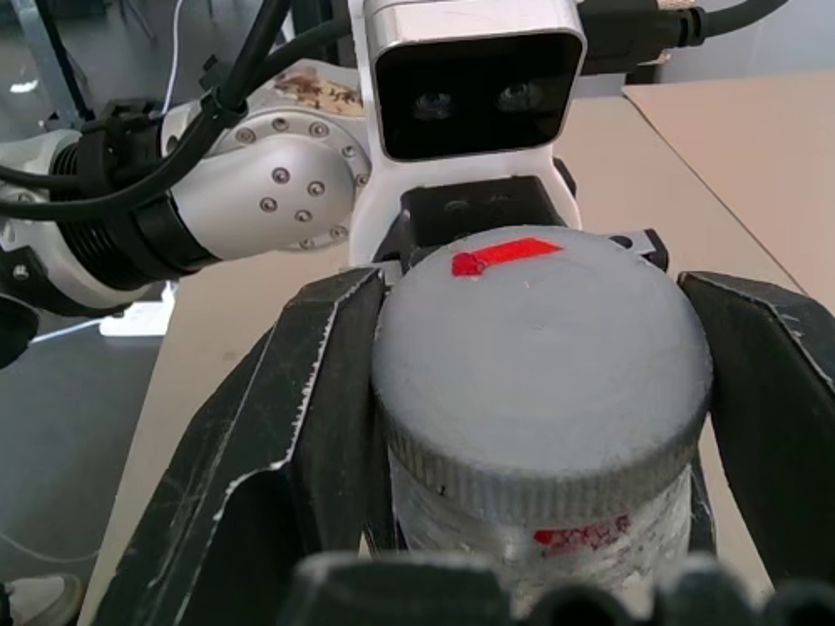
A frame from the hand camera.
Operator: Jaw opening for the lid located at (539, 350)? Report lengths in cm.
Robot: 4.3 cm
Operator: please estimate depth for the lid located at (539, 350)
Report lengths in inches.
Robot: 3.4 in
